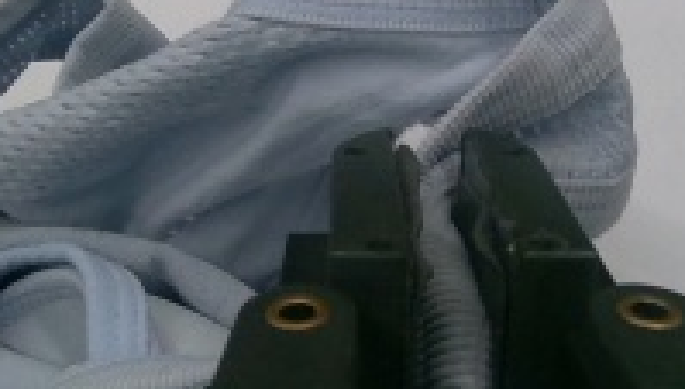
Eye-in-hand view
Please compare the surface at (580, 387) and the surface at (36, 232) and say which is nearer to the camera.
surface at (580, 387)
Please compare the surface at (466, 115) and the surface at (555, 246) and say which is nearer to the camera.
surface at (555, 246)
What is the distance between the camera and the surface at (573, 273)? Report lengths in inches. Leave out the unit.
3.0
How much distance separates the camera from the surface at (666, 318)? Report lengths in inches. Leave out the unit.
2.7
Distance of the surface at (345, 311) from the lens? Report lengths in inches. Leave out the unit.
2.8
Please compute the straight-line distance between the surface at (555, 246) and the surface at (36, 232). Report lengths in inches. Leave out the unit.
4.6
